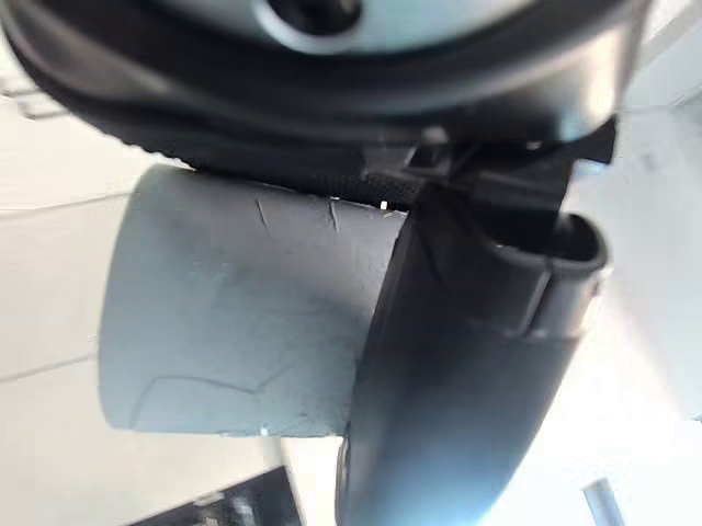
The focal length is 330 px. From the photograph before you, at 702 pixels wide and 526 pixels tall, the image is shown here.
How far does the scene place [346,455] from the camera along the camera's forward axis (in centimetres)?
8.0

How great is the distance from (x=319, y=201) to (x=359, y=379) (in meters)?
0.043

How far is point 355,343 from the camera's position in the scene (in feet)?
0.253

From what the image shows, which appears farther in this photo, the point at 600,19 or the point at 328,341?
the point at 328,341

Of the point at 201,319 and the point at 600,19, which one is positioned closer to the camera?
the point at 600,19

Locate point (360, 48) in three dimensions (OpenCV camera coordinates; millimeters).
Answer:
(-1, -29, 42)

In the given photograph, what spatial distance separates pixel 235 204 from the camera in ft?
0.250

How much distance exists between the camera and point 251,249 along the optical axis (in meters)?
0.076

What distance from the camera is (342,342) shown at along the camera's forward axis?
0.077 m

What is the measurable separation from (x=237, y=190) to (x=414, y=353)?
0.176 ft

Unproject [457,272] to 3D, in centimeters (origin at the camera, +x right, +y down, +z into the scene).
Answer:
(1.5, 0.0, 5.5)

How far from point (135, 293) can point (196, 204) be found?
2.3 cm

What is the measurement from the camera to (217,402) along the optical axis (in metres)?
0.077

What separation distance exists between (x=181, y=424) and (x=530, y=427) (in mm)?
75

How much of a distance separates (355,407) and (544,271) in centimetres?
4.9

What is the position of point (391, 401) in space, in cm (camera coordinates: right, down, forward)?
(0.5, 2.5, 6.7)

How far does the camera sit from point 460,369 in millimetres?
59

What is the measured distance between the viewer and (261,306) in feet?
0.250

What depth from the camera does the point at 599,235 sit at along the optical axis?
5.6 centimetres

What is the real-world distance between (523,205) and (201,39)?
0.050m

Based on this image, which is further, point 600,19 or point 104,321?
point 104,321
